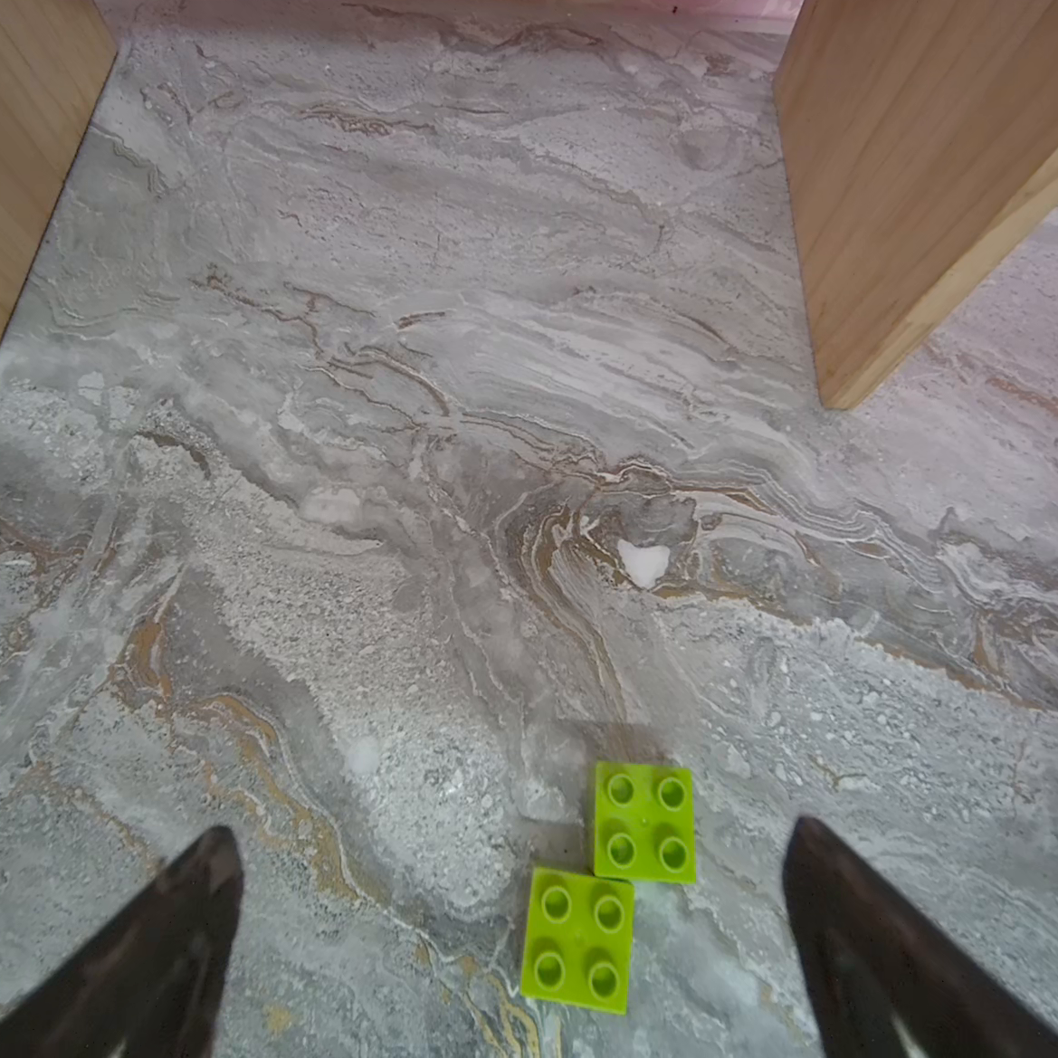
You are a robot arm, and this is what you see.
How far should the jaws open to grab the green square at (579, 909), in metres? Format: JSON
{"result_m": 0.032}
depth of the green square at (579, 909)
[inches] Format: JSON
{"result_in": 7.4}
